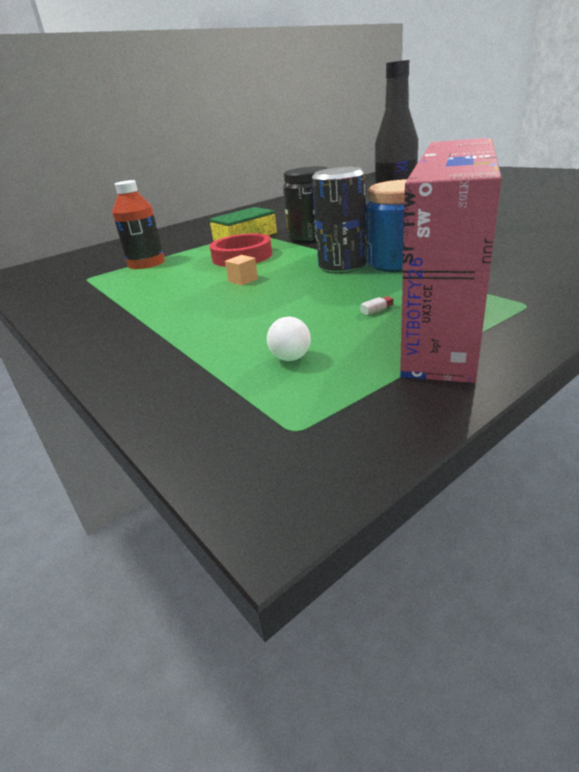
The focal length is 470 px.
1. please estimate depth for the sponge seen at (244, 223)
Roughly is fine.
793 millimetres
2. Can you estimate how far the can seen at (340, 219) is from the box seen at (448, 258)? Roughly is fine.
286 millimetres
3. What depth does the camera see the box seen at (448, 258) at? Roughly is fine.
327 millimetres
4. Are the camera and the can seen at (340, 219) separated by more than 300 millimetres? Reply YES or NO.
YES
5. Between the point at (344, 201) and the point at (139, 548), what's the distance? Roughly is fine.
936 millimetres
